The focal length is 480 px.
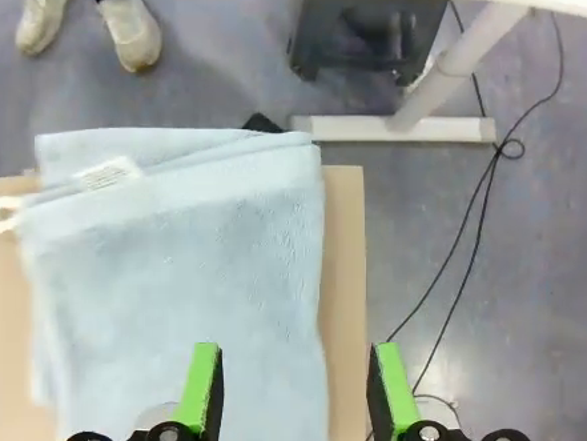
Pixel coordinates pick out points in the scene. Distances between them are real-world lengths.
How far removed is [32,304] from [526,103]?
126.8 centimetres

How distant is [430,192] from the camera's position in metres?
1.163

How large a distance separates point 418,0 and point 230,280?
2.494 ft

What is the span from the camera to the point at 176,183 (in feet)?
0.762

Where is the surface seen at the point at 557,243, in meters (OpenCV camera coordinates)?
(0.707, 0.054, 1.159)

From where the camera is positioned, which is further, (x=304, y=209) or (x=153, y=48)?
(x=153, y=48)

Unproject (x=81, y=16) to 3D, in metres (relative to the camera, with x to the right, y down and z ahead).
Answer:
(-0.582, -0.573, 1.168)

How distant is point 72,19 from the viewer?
1168 mm

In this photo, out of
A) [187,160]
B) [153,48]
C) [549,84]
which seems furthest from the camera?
[549,84]

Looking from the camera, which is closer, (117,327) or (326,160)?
(117,327)

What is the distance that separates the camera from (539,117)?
117.8 centimetres

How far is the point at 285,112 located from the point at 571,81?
830 mm

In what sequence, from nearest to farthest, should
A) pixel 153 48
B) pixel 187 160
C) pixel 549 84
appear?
pixel 187 160
pixel 153 48
pixel 549 84

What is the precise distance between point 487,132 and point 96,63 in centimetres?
103.4

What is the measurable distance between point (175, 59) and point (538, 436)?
1410 mm

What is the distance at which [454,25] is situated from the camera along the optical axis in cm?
119.0

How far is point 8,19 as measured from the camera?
1.169 m

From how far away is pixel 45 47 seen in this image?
1159mm

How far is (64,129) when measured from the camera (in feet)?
3.759

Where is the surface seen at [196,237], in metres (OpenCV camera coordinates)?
(-0.048, 0.008, 0.236)

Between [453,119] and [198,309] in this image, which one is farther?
[453,119]

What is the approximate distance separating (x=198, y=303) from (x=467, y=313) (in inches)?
41.30

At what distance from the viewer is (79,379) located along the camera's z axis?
24.5cm
